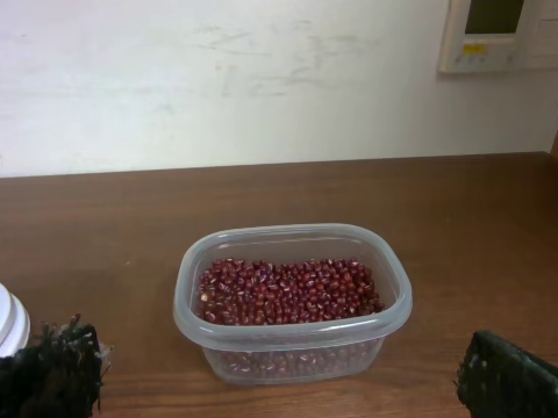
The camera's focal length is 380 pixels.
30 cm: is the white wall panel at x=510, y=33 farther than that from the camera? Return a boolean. true
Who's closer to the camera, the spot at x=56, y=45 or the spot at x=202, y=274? the spot at x=202, y=274
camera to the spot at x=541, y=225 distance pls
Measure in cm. about 46.3 cm
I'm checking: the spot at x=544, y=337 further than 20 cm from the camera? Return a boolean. true
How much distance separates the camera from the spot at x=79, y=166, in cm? about 60.7 cm
